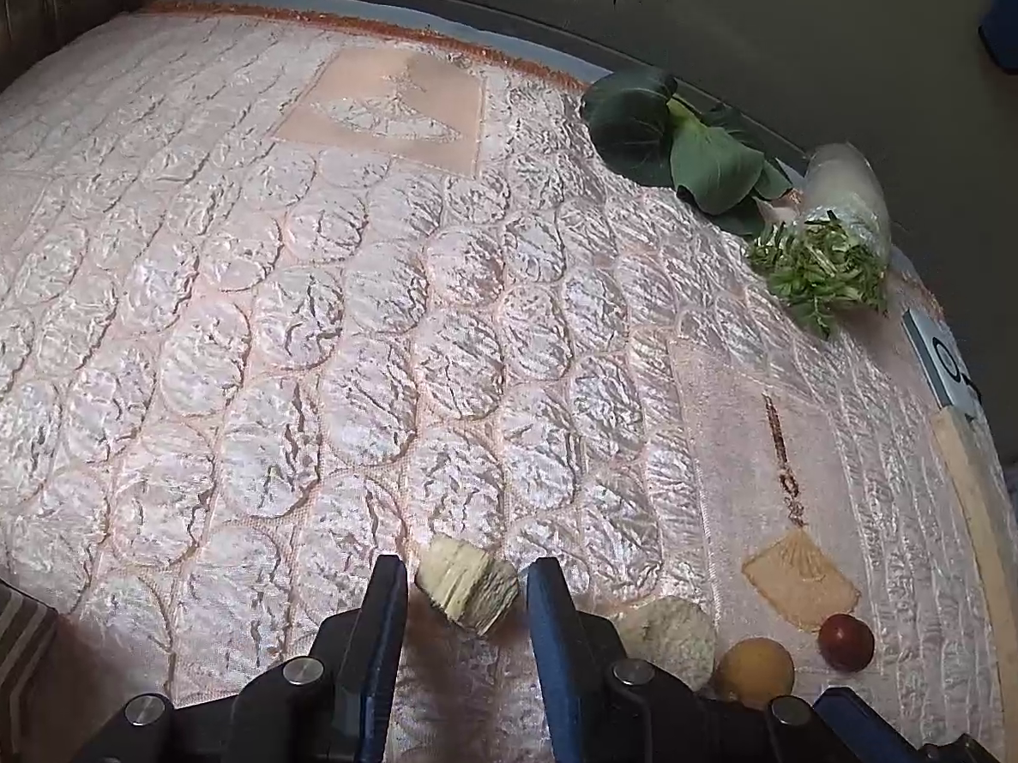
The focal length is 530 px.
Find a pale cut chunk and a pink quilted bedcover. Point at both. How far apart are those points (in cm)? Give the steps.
Pale cut chunk: pixel (467, 593), depth ≈ 11.3 cm
Pink quilted bedcover: pixel (265, 300), depth ≈ 16.1 cm
Gap in the image plane ≈ 10.4 cm
Depth gap = 16.1 - 11.3 = 4.8 cm
Distance = √(gap in the image plane² + depth gap²) = √(10.4² + 4.8²) = 11.5 cm
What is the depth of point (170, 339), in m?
0.147
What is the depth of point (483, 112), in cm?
25.2
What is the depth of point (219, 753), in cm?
6.3
